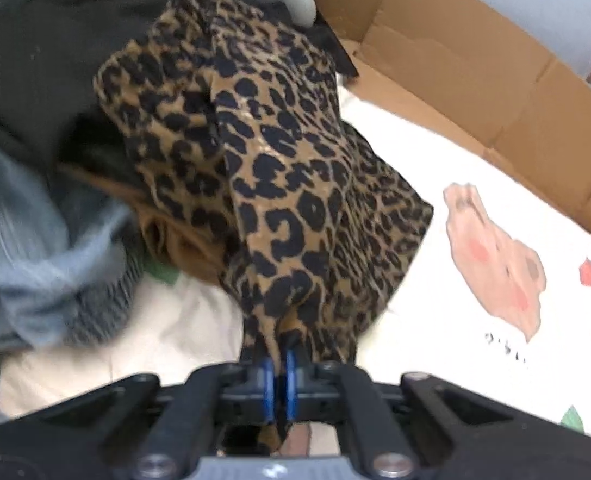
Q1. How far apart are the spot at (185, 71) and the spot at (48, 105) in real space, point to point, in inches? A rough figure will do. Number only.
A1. 3

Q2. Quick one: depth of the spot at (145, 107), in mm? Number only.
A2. 187

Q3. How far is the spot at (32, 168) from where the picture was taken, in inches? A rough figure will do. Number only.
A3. 7

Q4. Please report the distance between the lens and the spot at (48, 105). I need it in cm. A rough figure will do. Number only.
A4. 19

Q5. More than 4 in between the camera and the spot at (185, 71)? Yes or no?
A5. Yes

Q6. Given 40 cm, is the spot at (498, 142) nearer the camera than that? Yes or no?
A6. No

